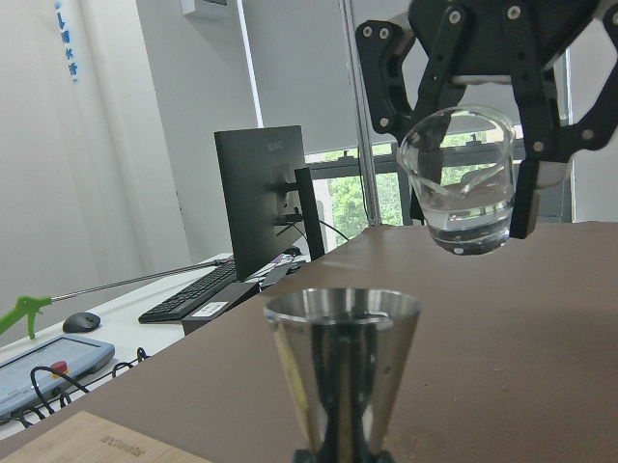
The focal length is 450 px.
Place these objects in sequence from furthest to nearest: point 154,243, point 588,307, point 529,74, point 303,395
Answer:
point 154,243 > point 588,307 > point 529,74 > point 303,395

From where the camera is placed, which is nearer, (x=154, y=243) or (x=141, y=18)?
(x=141, y=18)

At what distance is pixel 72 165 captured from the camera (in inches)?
104.41

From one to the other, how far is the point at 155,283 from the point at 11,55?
1.758 metres

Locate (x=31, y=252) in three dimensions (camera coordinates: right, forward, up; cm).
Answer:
(-151.9, 244.6, -10.0)

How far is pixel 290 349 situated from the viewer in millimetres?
118

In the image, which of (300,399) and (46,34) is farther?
(46,34)

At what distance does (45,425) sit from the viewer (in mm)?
566

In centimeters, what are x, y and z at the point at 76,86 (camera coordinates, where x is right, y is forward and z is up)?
(-122.7, 236.0, 77.9)

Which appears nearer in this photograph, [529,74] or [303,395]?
[303,395]

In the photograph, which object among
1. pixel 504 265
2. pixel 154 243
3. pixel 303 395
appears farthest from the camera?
pixel 154 243

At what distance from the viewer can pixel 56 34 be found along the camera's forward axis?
2.599m

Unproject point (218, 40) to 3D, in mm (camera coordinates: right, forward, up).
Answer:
(-549, 2712, 1168)

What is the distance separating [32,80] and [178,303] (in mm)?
2011

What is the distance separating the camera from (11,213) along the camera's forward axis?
236.1 cm

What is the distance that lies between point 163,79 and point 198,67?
0.286m

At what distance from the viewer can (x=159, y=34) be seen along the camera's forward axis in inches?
92.36

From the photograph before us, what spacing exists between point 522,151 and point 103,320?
1257 mm

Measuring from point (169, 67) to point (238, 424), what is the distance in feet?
7.487

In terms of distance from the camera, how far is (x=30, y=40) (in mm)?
2472

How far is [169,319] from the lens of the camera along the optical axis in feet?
3.737

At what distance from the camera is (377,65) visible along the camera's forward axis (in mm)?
250

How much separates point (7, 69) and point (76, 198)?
75.8 centimetres
